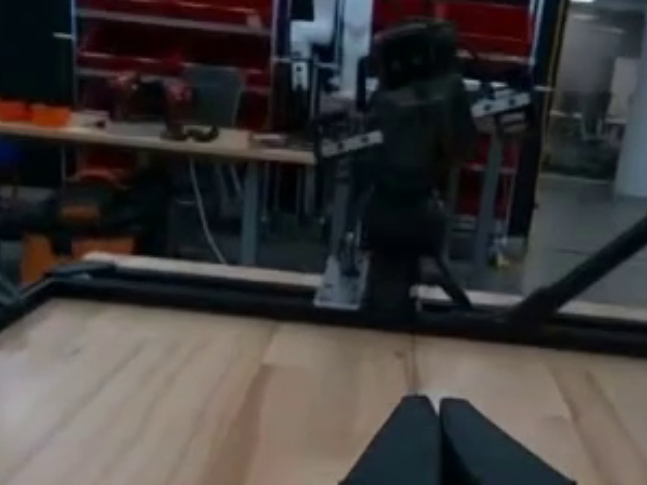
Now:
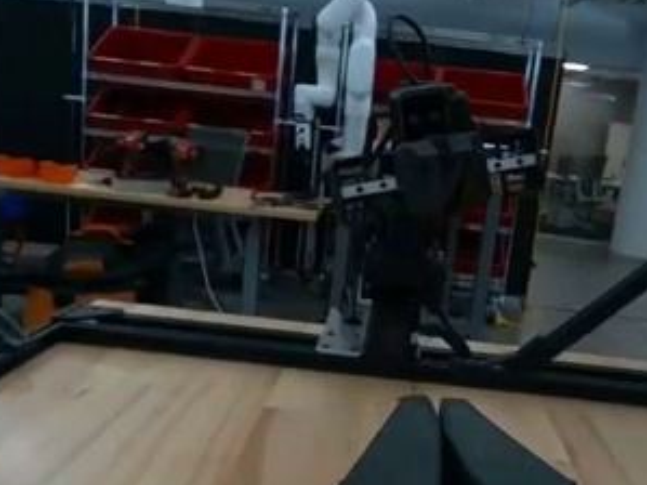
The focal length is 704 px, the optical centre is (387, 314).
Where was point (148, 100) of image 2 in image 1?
[140, 38]
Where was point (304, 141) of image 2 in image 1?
[301, 81]
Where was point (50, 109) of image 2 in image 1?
[40, 48]
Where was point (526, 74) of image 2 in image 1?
[531, 7]
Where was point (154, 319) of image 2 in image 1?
[149, 273]
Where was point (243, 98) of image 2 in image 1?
[238, 35]
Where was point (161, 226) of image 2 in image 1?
[157, 169]
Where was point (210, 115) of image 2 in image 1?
[206, 54]
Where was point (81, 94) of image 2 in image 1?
[71, 32]
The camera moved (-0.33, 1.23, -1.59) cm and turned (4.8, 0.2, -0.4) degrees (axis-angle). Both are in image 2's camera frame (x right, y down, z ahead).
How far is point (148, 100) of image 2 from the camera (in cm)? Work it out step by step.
Match in image 1: (140, 38)
Lens distortion: small
Without the rotation = (140, 38) rotated by (-4.8, -0.2, 0.4) degrees = (146, 102)
Disparity in x = 146 − 148 = -2 px, too small to triangulate
Depth ≈ 361.0 cm
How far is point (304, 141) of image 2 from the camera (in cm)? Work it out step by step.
Match in image 1: (301, 81)
Lens distortion: small
Without the rotation = (301, 81) rotated by (-4.8, -0.2, 0.4) degrees = (302, 144)
Disparity in y = 144 − 141 = 3 px, too small to triangulate
Depth ≈ 270.6 cm
